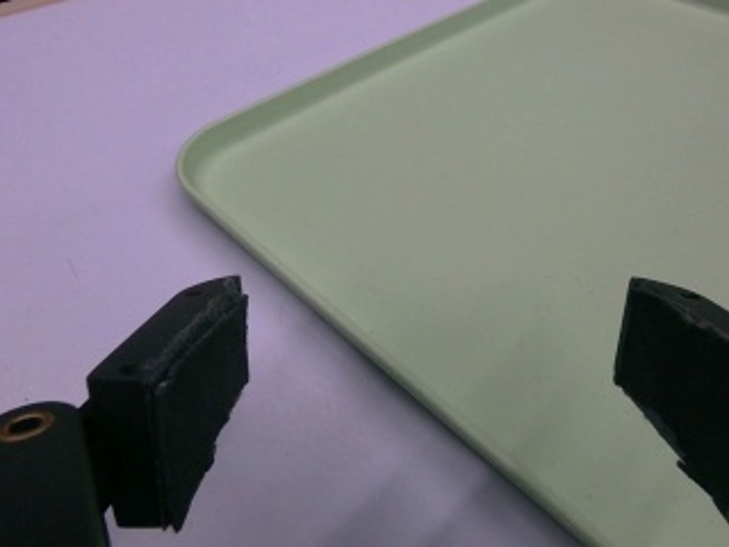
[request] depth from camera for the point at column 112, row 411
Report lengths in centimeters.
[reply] Roughly 6.6 centimeters
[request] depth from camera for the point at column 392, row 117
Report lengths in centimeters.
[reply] Roughly 25.9 centimeters
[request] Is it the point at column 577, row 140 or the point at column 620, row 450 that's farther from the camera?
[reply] The point at column 577, row 140
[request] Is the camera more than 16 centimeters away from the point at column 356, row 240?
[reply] Yes
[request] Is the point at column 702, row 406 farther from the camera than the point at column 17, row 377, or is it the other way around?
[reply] The point at column 17, row 377
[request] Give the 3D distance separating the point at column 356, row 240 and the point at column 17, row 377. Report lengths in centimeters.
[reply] Roughly 13.0 centimeters
